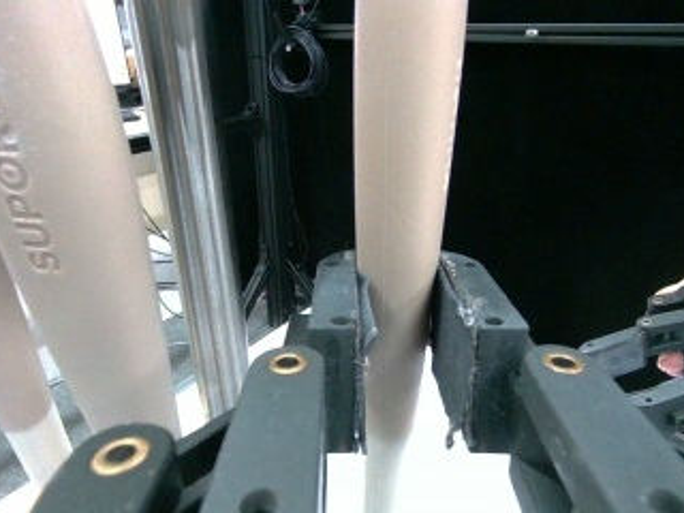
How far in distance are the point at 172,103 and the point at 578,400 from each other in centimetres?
10.6

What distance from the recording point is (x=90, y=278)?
78 millimetres

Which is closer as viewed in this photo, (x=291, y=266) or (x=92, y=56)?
(x=92, y=56)

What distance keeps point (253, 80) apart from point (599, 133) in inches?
36.90

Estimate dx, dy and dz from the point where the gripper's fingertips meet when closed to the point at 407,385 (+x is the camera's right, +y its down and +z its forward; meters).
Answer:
(0.002, 0.024, 0.001)

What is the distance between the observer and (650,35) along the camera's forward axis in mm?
864

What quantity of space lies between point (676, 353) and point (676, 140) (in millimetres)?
845

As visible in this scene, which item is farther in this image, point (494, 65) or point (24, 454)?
point (494, 65)

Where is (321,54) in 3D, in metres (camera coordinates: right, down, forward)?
(-0.053, -0.547, 1.258)

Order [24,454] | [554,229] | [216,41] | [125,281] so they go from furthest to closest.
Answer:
1. [216,41]
2. [554,229]
3. [24,454]
4. [125,281]

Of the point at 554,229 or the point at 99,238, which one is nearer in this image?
the point at 99,238

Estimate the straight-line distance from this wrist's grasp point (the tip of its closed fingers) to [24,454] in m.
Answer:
0.122

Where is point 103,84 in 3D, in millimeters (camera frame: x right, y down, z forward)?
(-35, -25, 69)

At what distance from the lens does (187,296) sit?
0.455 ft

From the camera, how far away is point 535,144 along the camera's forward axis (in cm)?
106.7

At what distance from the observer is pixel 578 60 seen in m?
0.958

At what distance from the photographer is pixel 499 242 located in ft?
3.948

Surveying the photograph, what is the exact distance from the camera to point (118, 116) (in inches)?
2.90

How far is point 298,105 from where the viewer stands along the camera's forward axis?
1.439 metres

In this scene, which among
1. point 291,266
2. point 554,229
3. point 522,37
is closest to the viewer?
point 522,37

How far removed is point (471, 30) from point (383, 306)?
3.718ft

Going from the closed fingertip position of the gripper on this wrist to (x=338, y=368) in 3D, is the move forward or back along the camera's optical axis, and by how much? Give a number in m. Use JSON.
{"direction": "back", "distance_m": 0.035}

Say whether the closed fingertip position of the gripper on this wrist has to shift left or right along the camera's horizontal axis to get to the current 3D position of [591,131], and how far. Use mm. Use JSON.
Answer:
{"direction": "right", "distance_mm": 531}

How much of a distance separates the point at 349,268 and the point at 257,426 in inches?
1.95

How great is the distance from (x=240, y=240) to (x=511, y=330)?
1608 millimetres

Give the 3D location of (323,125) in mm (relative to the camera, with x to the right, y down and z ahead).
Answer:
(-53, -397, 1408)

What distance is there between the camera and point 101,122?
69 mm
